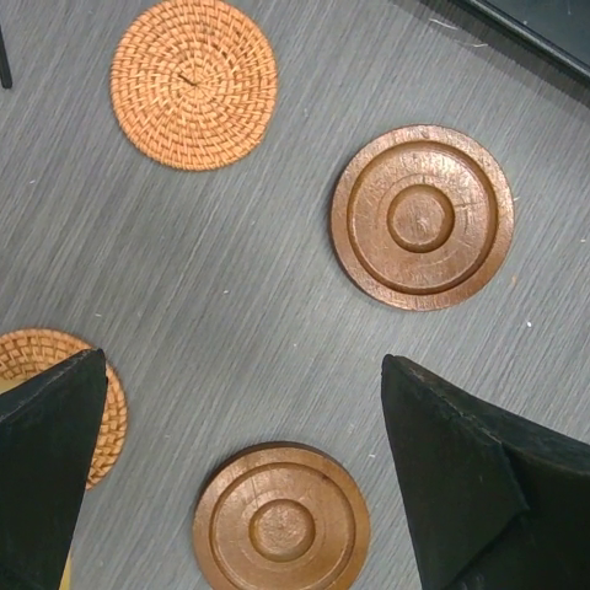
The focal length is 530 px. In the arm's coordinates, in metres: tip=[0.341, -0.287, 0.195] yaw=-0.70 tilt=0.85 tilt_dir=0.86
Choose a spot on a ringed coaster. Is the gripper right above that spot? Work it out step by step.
Ringed coaster: at (194, 62)
Spot straight below the gripper: (243, 322)
Offset right in the picture ~ -0.028 m
Offset up in the picture ~ 0.153 m
Picture right, in the arm's axes = (cos(yaw), sin(yaw)) = (cos(-0.70), sin(-0.70)) = (0.765, -0.644)
Picture up, in the arm's axes = (-sin(yaw), cos(yaw)) = (0.644, 0.765)
Move = offset right * picture right + offset up * picture up = -0.028 * (0.765, -0.644) + 0.153 * (0.644, 0.765) = (0.077, 0.135) m
Target = tip + move = (0.341, -0.287) + (0.077, 0.135) = (0.418, -0.152) m
Distance to move = sqrt(0.077**2 + 0.135**2) = 0.155 m
Lined up (within 0.02 m)? 0.155 >= 0.02, so no
